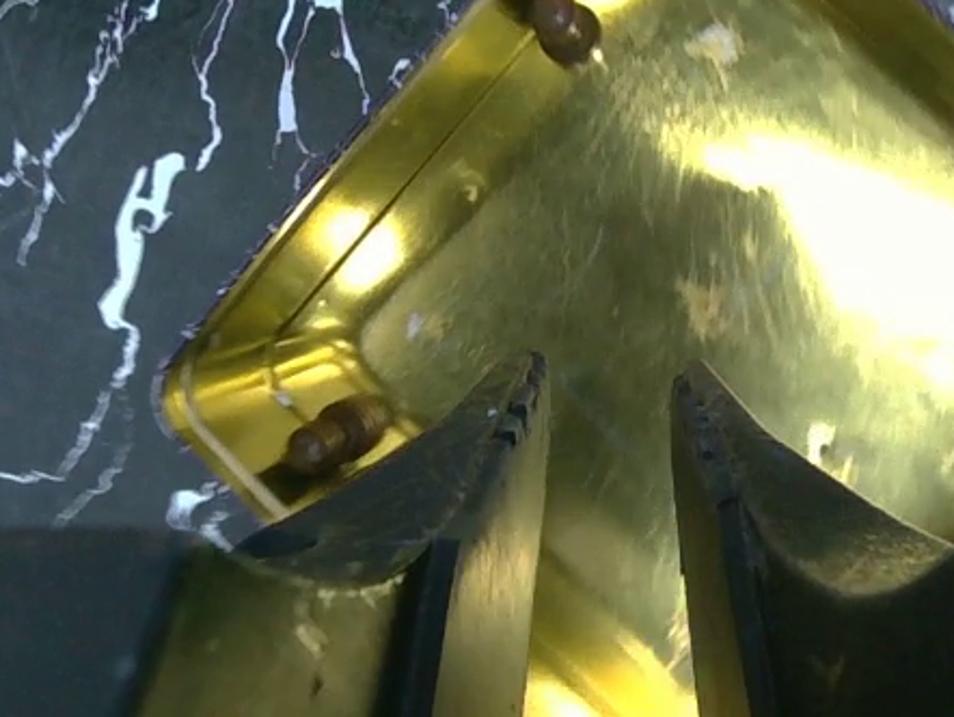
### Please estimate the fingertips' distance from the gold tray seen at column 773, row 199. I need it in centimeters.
9.2

